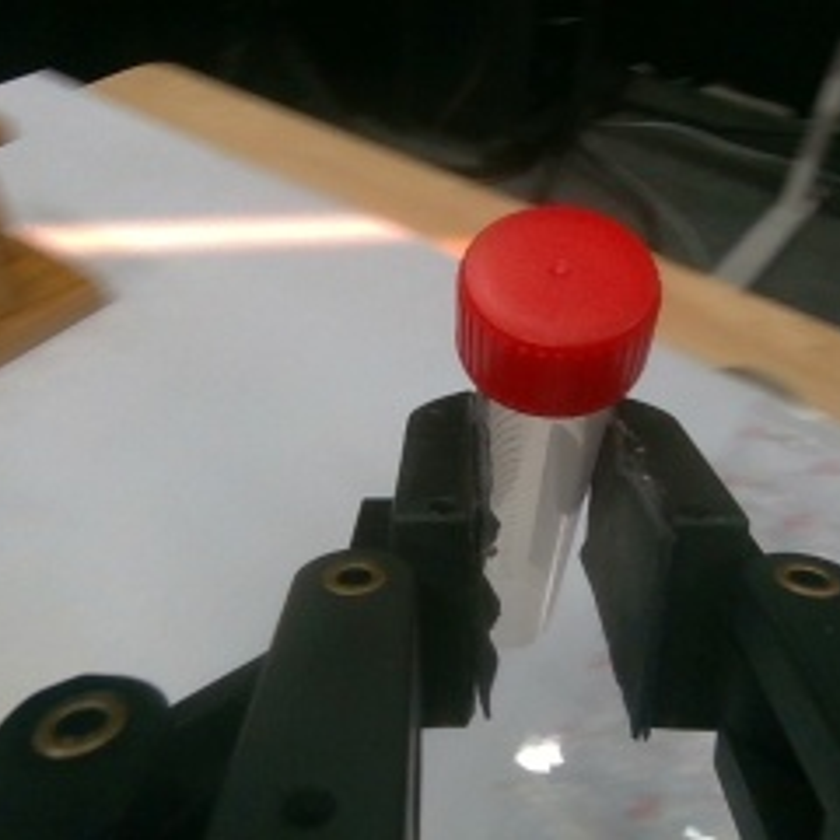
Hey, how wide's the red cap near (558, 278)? Roughly 0.017 m
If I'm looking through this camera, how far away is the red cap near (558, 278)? Roughly 0.064 m
